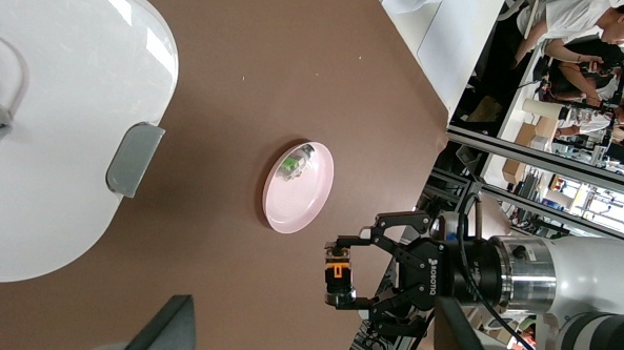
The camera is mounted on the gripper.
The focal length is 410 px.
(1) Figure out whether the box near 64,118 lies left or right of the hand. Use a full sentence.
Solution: In the photo, the box near 64,118 is found to the left of the gripper.
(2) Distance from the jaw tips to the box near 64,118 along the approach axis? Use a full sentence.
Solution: Along where the gripper points, the separation between its tips and the box near 64,118 is 13.3 cm.
